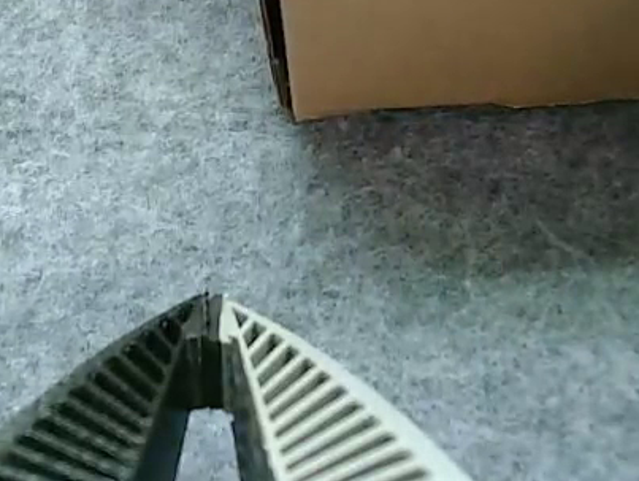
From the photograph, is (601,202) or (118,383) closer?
(118,383)

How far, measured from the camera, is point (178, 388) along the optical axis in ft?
0.36

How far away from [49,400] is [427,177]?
8.9 centimetres

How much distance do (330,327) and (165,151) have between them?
5.3 cm

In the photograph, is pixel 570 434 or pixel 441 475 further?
pixel 570 434

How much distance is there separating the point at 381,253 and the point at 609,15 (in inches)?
2.30

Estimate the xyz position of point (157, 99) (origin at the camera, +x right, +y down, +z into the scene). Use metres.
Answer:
(-0.037, -0.032, 0.160)

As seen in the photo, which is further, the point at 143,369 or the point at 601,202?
the point at 601,202

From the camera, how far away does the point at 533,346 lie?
0.14m

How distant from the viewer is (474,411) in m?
0.14

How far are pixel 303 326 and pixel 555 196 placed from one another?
0.189 ft

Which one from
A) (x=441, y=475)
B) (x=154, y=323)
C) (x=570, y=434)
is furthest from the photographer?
(x=570, y=434)

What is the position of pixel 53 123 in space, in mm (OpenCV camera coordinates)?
(-61, -27, 158)

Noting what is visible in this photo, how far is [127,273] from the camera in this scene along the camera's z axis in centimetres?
14.6

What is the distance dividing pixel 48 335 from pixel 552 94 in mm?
114

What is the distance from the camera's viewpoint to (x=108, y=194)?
0.15 metres

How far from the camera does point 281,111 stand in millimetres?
159

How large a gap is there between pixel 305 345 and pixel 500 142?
0.07 metres

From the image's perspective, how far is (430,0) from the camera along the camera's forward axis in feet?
0.38

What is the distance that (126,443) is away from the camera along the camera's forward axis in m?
0.09

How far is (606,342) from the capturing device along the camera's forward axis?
5.65 inches

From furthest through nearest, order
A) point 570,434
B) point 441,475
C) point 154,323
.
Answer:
1. point 570,434
2. point 154,323
3. point 441,475

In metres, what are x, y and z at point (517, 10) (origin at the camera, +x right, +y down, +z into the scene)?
(0.033, -0.038, 0.122)
